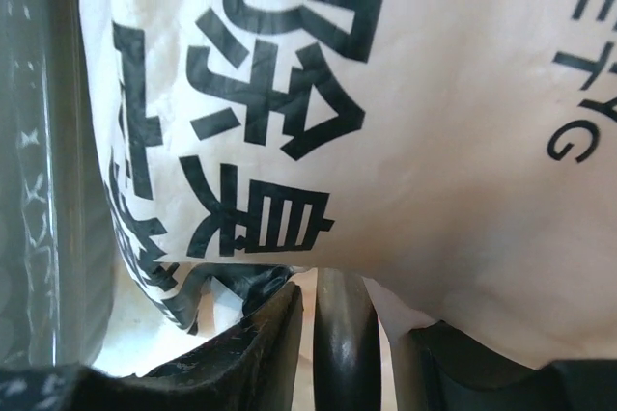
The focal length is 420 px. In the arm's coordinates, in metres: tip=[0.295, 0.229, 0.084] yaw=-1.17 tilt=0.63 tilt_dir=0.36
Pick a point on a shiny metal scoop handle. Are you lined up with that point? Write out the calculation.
Shiny metal scoop handle: at (347, 332)
Going straight down, the gripper lands at: (346, 291)
Offset right in the picture ≈ -0.001 m
Offset up in the picture ≈ 0.003 m
Picture right, in the arm's axes = (cos(yaw), sin(yaw)) = (cos(-1.17), sin(-1.17)) = (0.390, -0.921)
Picture up, in the arm's axes = (-sin(yaw), cos(yaw)) = (0.921, 0.390)
Move = offset right · picture right + offset up · picture up = -0.001 · (0.390, -0.921) + 0.003 · (0.921, 0.390) = (0.002, 0.002) m
New position = tip + move = (0.295, 0.229) + (0.002, 0.002) = (0.297, 0.231) m
Length of the move = √(0.002² + 0.002²) = 0.003 m
Lined up (within 0.02 m)? 0.003 < 0.02, so yes
